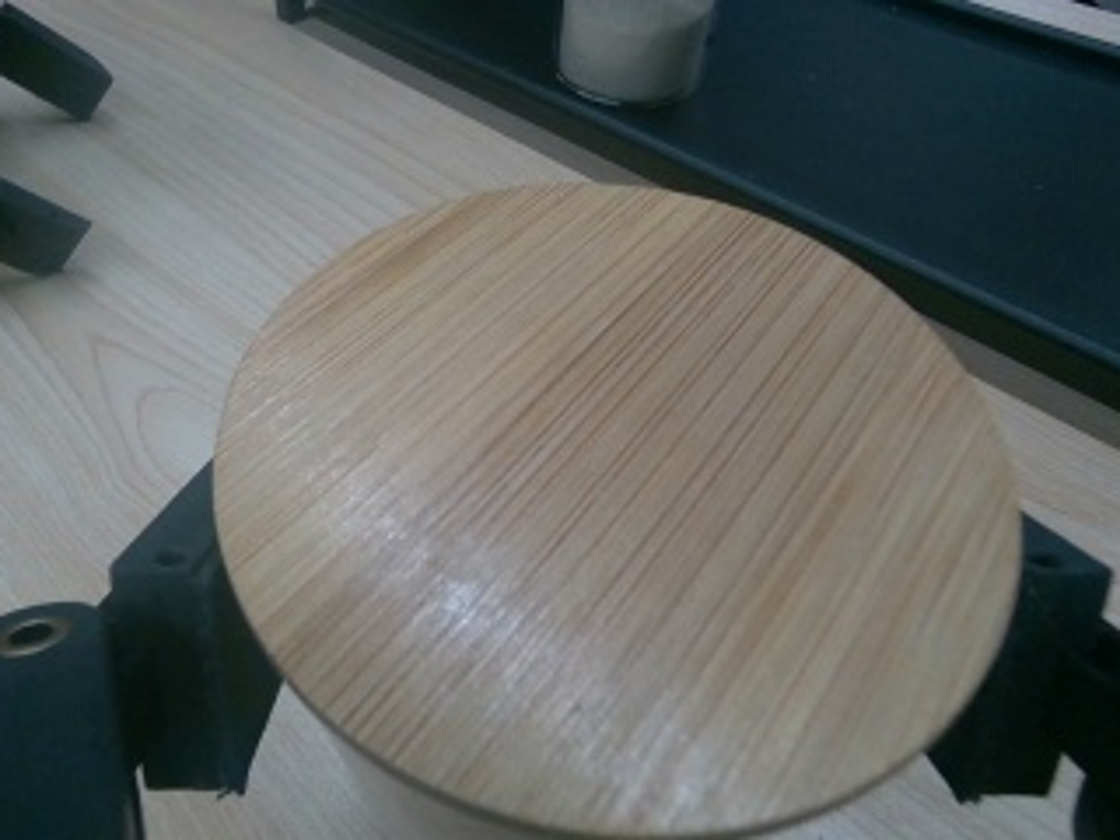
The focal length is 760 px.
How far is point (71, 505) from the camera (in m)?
0.18
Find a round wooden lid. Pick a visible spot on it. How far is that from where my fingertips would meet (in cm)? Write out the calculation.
Where the fingertips would meet: at (556, 465), depth: about 11.2 cm
Round wooden lid: at (617, 505), depth: about 7.1 cm
Ahead = object depth - fingertip depth = 7.1 - 11.2 = -4.1 cm
Right of the fingertips: about 0.3 cm
Down from the fingertips: about 0.1 cm
Straight-line distance = sqrt(ahead^2 + right^2 + down^2) = sqrt((-4.1)^2 + 0.3^2 + 0.1^2) = 4.1 cm
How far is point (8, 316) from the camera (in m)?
0.22
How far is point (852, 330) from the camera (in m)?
0.09
